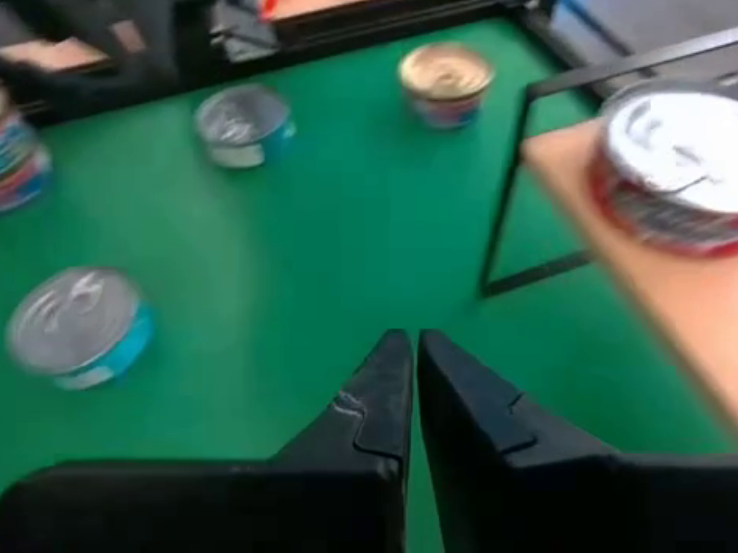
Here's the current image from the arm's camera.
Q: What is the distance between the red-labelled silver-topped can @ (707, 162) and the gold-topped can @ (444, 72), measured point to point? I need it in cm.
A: 31.3 cm.
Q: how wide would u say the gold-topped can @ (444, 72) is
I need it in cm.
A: 8.6 cm.
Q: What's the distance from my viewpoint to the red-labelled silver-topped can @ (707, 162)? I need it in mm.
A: 207 mm.
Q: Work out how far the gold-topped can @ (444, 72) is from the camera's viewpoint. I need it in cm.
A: 47.7 cm.
